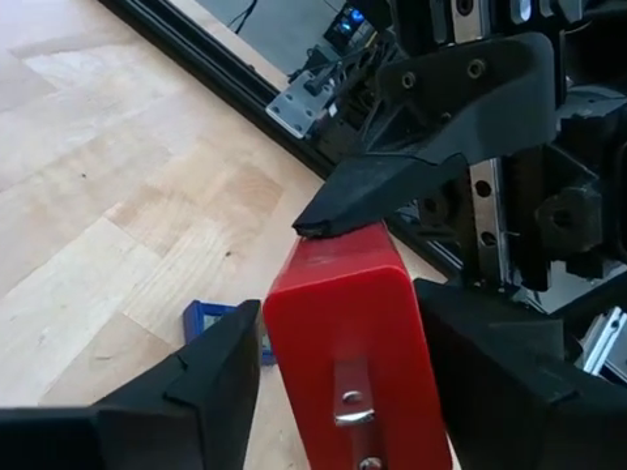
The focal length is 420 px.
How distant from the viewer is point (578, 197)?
13.6 cm

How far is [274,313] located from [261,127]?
0.403m

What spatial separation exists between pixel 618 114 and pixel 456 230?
0.065 meters

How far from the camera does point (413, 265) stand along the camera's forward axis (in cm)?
47.3

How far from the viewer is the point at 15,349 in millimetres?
189

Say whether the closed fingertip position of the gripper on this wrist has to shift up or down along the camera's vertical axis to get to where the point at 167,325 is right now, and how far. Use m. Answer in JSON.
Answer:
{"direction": "down", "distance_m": 0.033}

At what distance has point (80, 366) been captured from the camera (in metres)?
0.202

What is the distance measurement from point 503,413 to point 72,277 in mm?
228

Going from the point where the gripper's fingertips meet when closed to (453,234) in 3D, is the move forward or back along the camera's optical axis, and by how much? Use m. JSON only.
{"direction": "forward", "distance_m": 0.066}

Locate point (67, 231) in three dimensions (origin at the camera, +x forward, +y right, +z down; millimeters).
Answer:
(243, -145, -2)

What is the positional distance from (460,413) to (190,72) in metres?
0.439

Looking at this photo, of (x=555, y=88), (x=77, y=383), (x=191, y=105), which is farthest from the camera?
(x=191, y=105)

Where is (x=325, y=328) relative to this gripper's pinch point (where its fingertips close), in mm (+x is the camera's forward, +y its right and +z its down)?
(-33, -4, -3)

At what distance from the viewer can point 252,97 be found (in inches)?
17.80

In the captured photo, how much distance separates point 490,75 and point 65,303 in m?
0.220

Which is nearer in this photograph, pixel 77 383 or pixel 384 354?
pixel 384 354

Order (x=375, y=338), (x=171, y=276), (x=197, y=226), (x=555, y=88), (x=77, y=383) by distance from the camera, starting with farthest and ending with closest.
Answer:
1. (x=197, y=226)
2. (x=171, y=276)
3. (x=77, y=383)
4. (x=555, y=88)
5. (x=375, y=338)

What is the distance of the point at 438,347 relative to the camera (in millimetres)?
92

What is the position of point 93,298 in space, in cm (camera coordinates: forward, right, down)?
(22.8, -12.2, 3.5)

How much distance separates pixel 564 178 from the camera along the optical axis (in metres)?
0.143

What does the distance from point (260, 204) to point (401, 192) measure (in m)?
0.272

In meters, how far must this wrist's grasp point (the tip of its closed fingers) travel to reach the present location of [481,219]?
0.079

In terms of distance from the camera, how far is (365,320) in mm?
76

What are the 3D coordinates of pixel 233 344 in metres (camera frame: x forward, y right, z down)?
(0.078, -0.015, 0.020)

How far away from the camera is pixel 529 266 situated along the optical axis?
16.0cm

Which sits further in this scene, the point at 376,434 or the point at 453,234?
the point at 453,234

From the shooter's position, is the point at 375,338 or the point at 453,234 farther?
the point at 453,234
